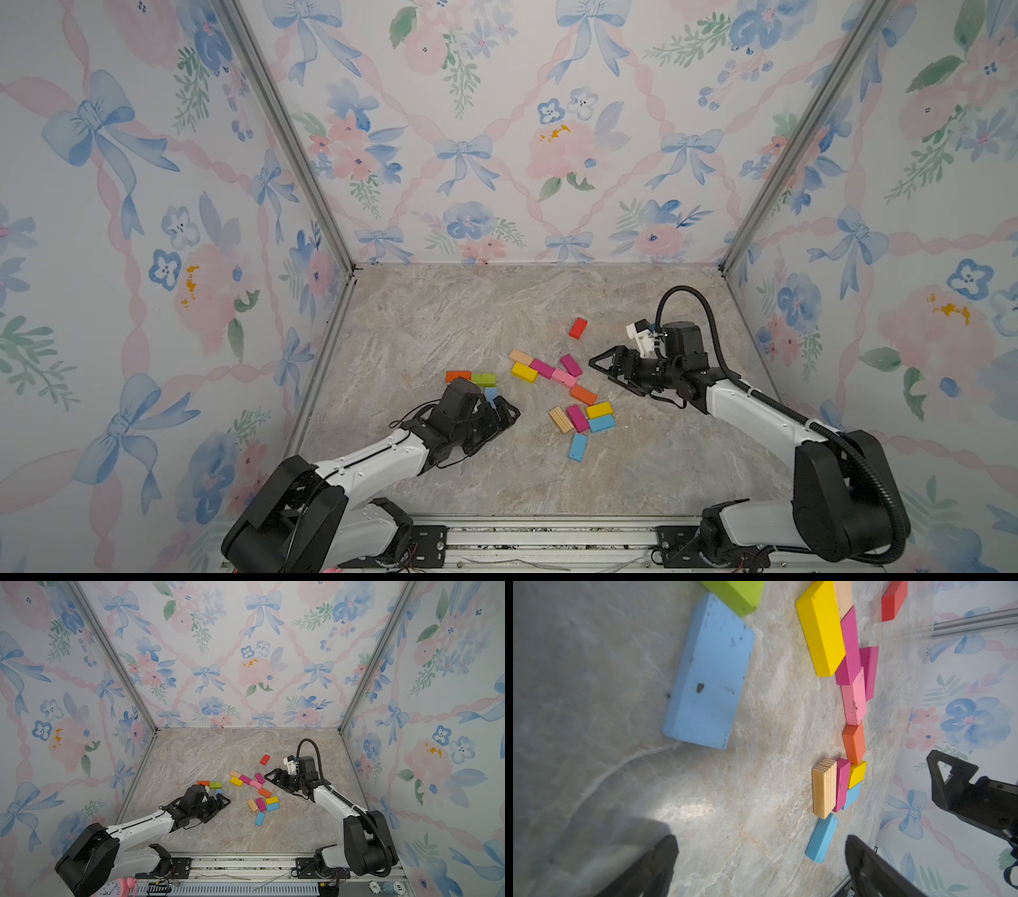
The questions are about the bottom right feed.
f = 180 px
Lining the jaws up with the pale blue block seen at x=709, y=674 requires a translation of 23 millimetres left and 78 millimetres up.
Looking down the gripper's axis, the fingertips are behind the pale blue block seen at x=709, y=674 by 20 millimetres.
